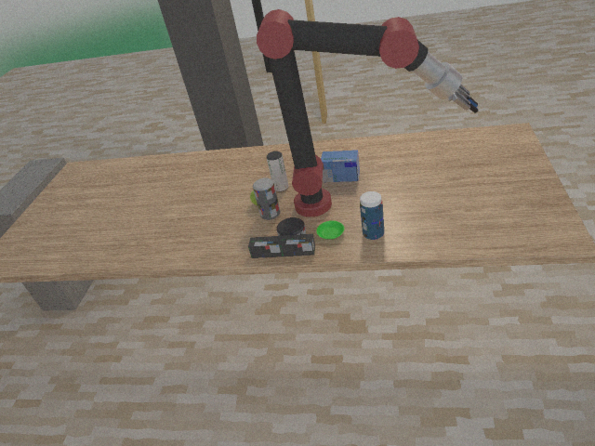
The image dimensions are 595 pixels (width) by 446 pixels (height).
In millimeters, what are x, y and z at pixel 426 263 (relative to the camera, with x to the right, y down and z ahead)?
(343, 108, 1273)

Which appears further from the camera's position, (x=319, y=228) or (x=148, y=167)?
(x=148, y=167)

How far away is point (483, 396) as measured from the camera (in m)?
1.791

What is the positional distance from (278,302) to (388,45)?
1483 millimetres

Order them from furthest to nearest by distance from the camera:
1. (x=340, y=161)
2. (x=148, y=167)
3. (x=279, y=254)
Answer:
(x=148, y=167)
(x=340, y=161)
(x=279, y=254)

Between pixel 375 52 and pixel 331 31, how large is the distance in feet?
0.382

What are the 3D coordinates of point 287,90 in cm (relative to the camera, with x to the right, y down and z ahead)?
(-2.6, -34.8, 125.6)

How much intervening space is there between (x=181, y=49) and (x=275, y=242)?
1.618 metres

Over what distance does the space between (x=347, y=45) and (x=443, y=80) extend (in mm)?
256

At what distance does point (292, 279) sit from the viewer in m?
2.431

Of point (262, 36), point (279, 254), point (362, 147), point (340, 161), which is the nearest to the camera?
point (262, 36)

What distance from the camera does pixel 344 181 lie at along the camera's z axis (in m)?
1.613

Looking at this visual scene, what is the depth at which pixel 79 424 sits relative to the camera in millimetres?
1977

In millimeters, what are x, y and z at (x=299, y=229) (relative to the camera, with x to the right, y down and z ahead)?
(7, 20, 1398)

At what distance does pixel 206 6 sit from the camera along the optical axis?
236.5 cm

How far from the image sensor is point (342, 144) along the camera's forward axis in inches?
71.15

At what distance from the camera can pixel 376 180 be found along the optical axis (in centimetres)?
158.8

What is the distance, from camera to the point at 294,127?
132.4cm

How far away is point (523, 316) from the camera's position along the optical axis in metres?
2.035

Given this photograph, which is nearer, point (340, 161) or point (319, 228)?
point (319, 228)

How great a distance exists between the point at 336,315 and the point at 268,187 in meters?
0.967

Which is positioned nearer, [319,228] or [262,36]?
[262,36]

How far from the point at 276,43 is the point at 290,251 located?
0.553m
